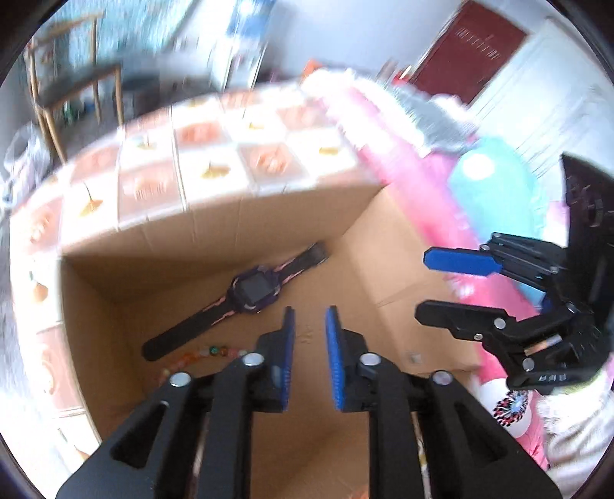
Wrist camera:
Along the optical axis, the spot at x=185, y=278 is offset behind the spot at x=171, y=395 by 161 mm.
Measured from the camera, the farther of the spot at x=349, y=121 and the spot at x=312, y=156 is the spot at x=349, y=121.
The spot at x=429, y=73 lies at roughly 1773 mm from the camera.
